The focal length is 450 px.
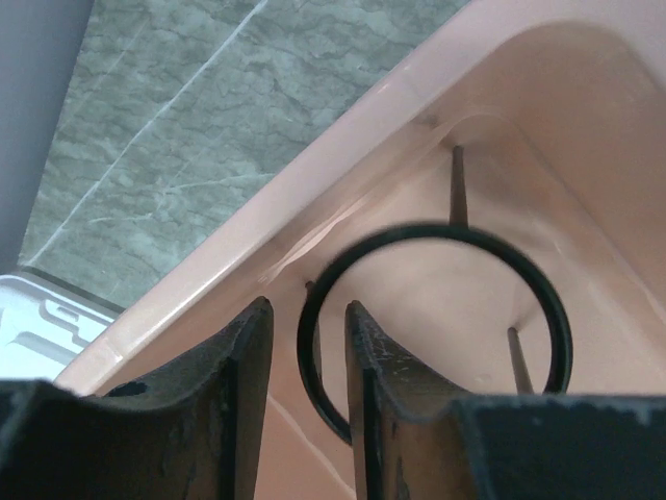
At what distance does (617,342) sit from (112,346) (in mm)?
248

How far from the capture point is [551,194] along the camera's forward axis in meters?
0.224

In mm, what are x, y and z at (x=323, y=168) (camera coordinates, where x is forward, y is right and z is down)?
(117, -3, -21)

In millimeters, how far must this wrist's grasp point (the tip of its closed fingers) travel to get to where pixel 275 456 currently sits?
113

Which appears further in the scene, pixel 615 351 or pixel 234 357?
pixel 615 351

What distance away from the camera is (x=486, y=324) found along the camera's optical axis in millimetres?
256

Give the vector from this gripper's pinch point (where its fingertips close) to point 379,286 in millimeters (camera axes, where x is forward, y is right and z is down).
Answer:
(112, 35, 3)

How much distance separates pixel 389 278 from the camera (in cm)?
25.9

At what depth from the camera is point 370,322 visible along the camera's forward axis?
117 mm

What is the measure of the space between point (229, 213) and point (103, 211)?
0.285ft

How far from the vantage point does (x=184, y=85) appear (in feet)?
0.865

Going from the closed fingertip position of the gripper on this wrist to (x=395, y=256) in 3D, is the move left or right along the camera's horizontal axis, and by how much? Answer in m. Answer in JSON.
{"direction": "right", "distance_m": 0.043}

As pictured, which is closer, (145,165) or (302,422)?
(302,422)

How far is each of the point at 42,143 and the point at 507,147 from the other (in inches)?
11.22

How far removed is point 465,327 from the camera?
0.848ft

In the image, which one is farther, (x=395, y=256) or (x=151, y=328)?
(x=395, y=256)

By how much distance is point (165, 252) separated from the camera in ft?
0.935

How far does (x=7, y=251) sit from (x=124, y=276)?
90 millimetres

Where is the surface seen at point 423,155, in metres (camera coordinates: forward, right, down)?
(0.236, 0.047, -0.049)

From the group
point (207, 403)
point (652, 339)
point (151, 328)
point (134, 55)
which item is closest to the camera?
point (207, 403)

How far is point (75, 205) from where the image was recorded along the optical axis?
290 mm

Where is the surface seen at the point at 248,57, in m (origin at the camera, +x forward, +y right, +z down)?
(0.255, -0.048, -0.109)

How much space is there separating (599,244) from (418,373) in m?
0.167

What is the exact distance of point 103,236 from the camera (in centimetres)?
29.1

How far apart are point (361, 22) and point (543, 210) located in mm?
139

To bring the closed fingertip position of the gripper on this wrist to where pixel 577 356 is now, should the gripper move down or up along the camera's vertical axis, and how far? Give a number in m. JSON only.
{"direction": "down", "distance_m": 0.041}

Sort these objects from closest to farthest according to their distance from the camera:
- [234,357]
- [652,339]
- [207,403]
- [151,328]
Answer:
1. [207,403]
2. [234,357]
3. [151,328]
4. [652,339]
